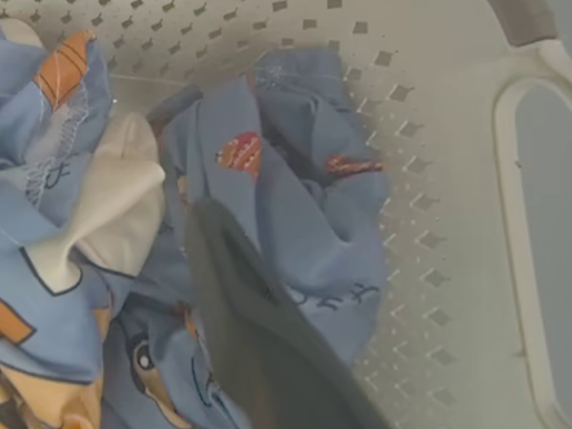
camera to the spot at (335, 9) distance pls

220 mm

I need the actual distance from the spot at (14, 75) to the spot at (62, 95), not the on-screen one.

18 mm

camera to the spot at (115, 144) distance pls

201 mm

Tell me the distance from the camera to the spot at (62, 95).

195 mm

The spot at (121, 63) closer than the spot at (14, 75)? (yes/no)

No

